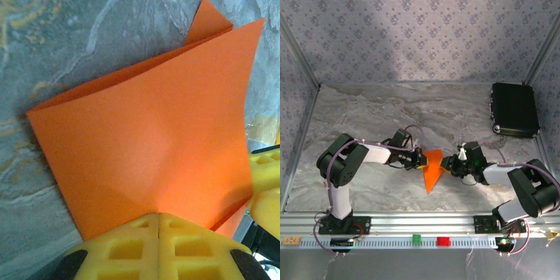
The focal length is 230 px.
How far are the tips of the gripper jaws from the paper at x=157, y=134 in cm? Digits only.
=> 4
